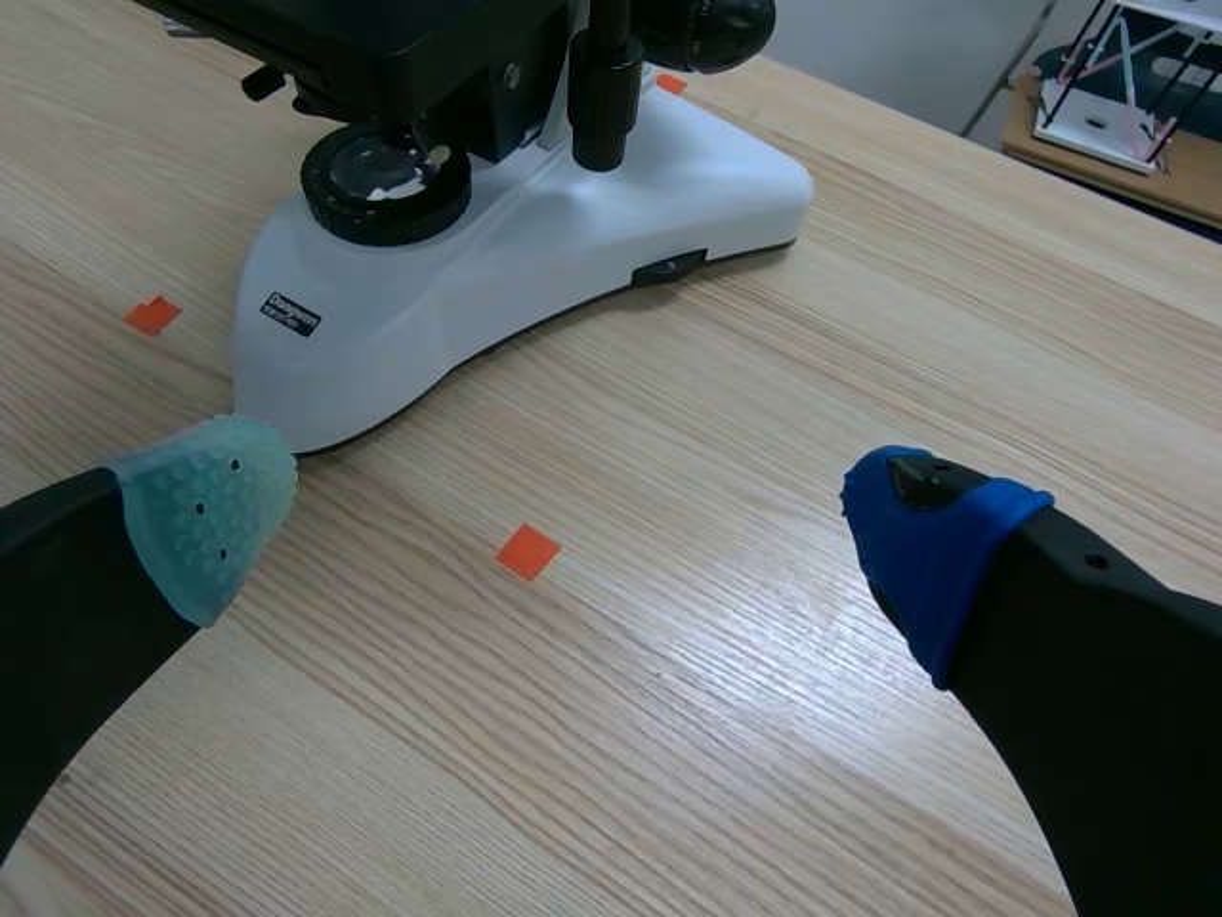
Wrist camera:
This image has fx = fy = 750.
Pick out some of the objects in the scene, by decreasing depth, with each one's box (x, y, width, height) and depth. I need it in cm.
1. white metal stand: [1033, 0, 189, 174], 103.6 cm
2. orange tape square: [124, 296, 57, 40], 34.4 cm
3. white microscope: [139, 0, 674, 453], 31.6 cm
4. orange tape square: [496, 523, 65, 58], 30.2 cm

